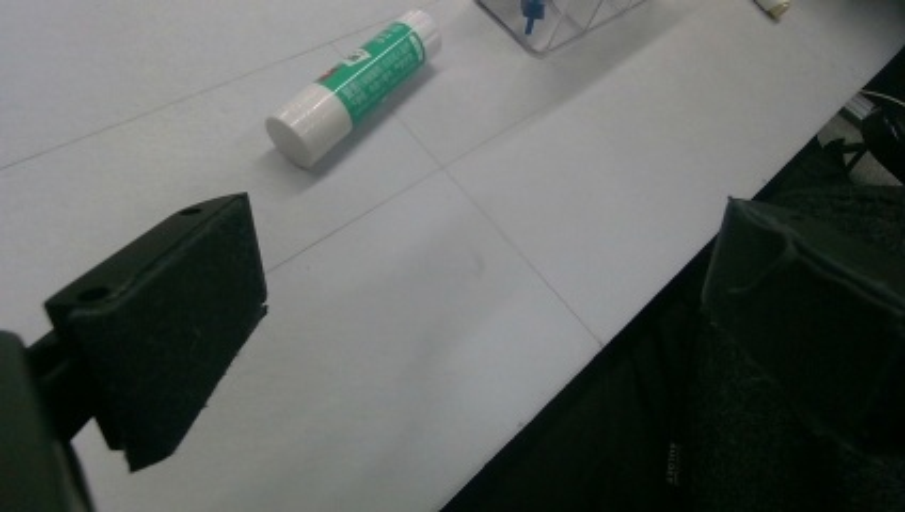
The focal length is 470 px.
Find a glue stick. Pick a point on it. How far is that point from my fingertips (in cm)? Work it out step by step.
Where the fingertips would meet: at (473, 236), depth: about 10.8 cm
Glue stick: at (310, 124), depth: about 18.7 cm
Ahead = object depth - fingertip depth = 18.7 - 10.8 = 7.9 cm
Right of the fingertips: about -6.2 cm
Down from the fingertips: about -4.9 cm
Straight-line distance = sqrt(ahead^2 + right^2 + down^2) = sqrt(7.9^2 + (-6.2)^2 + (-4.9)^2) = 11.2 cm
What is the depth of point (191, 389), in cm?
7.0
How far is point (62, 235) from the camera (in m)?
0.170
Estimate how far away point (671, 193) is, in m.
0.241
